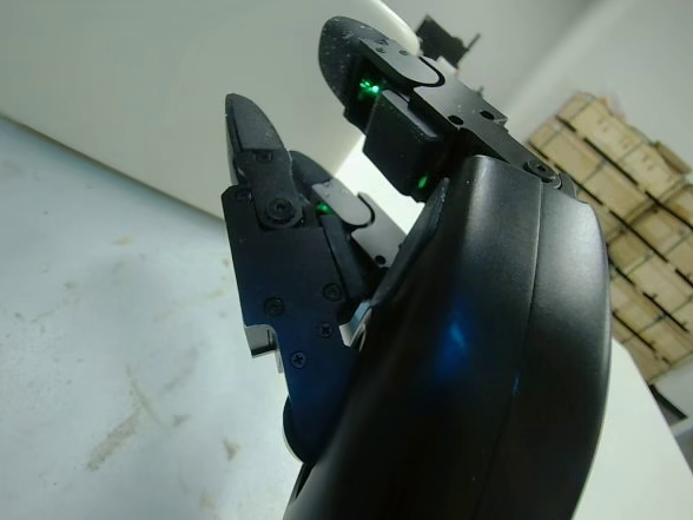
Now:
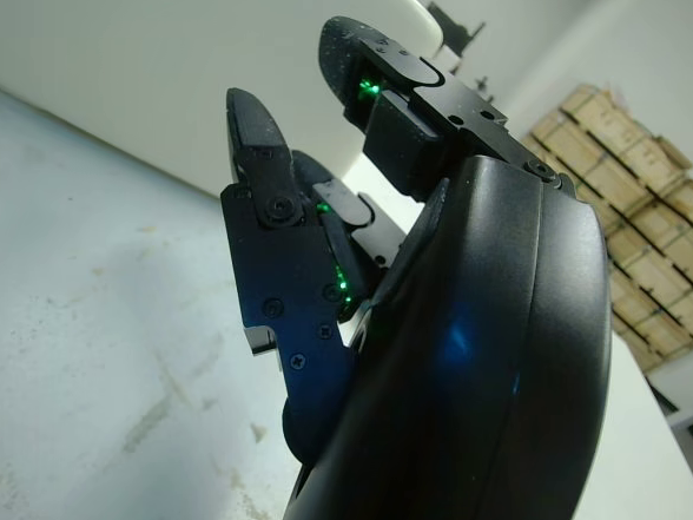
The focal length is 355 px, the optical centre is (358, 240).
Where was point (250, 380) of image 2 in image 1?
[225, 394]
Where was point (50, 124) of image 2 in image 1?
[30, 139]
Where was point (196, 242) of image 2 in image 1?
[175, 254]
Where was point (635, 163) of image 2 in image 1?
[634, 169]
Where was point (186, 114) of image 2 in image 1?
[165, 127]
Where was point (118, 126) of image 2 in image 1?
[97, 140]
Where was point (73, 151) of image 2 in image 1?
[52, 165]
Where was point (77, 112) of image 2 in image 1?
[56, 126]
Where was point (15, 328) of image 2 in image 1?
out of view
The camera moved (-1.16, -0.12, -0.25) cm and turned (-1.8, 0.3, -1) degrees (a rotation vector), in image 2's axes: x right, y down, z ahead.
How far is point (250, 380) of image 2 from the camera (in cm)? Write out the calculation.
In image 1: (225, 394)
Lens distortion: small
Without the rotation = (225, 394) rotated by (1.8, -0.3, 1) degrees = (222, 379)
Disparity in x = 222 - 250 = -28 px
Pixels from centre = 222 - 358 = -136 px
Depth = (focal length * move right - pixels from centre * move ahead) / disparity = (355 * (-1.16) - (-136) * (-0.25)) / (-28) = (-411.8 - 34) / (-28) = -445.8 / (-28) = 15.9 cm
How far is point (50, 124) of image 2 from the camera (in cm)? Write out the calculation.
In image 1: (30, 139)
Lens distortion: small
Without the rotation = (30, 139) rotated by (1.8, -0.3, 1) degrees = (25, 120)
Disparity in x = 25 - 50 = -25 px
Pixels from centre = 25 - 358 = -333 px
Depth = (focal length * move right - pixels from centre * move ahead) / disparity = (355 * (-1.16) - (-333) * (-0.25)) / (-25) = (-411.8 - 83.25) / (-25) = -495.05 / (-25) = 19.8 cm
